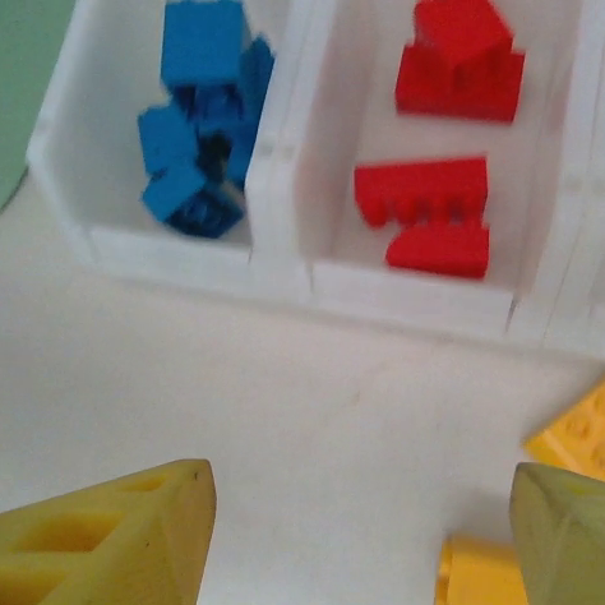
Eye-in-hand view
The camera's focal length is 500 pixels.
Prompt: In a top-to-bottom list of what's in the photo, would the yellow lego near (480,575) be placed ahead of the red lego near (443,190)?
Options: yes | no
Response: no

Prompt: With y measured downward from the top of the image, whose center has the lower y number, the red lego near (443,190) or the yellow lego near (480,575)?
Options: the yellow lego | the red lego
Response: the red lego

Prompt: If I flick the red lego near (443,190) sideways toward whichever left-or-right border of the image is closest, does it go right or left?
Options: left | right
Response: right

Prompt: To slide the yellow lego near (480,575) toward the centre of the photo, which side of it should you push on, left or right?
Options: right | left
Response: right

